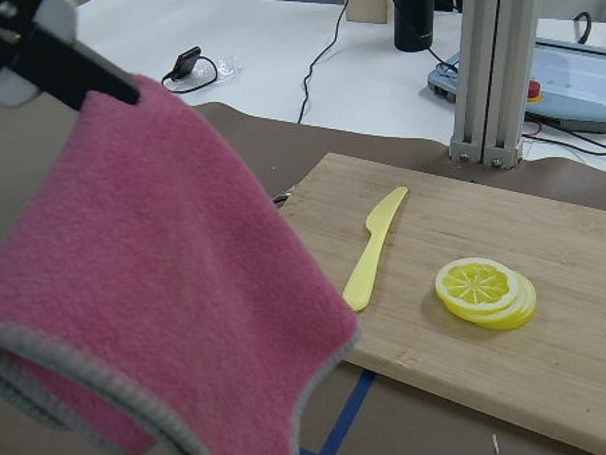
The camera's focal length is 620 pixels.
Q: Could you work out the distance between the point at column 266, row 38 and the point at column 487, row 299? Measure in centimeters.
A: 98 centimeters
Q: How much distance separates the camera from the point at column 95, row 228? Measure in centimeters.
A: 21 centimeters
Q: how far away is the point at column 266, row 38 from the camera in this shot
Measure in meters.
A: 1.29 meters
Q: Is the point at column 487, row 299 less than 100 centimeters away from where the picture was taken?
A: Yes
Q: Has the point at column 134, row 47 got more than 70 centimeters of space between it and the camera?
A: Yes
